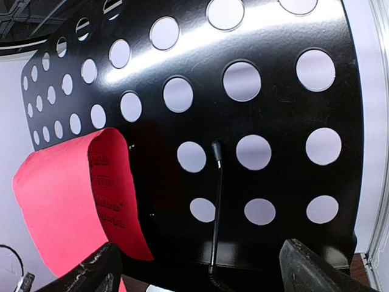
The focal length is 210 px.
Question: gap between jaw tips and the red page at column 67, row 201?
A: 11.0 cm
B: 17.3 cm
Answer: A: 11.0 cm

